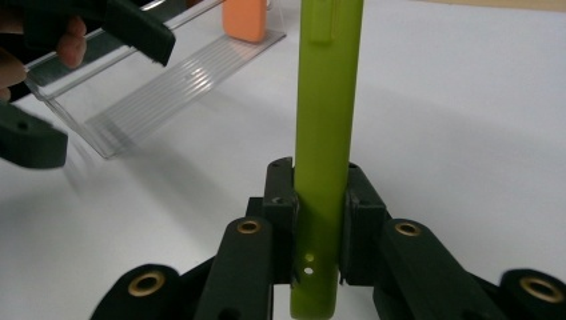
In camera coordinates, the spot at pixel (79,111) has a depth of 256 millimeters.
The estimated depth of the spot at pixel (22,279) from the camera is 205 millimeters.
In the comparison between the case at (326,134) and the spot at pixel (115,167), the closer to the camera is the case at (326,134).
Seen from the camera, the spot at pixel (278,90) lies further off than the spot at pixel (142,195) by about 52 millimeters.
